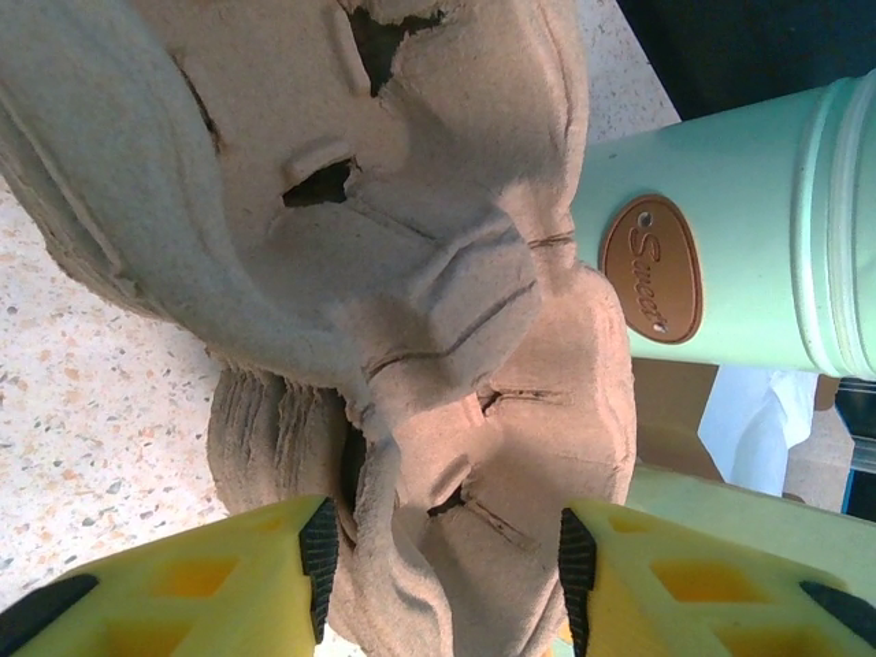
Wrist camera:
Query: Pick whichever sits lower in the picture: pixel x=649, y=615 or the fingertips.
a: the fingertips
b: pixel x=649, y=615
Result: b
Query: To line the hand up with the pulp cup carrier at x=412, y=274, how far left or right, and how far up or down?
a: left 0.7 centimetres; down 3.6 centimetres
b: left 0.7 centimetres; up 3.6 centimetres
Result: b
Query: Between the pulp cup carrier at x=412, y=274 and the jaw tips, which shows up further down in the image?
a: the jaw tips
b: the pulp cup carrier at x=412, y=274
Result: a
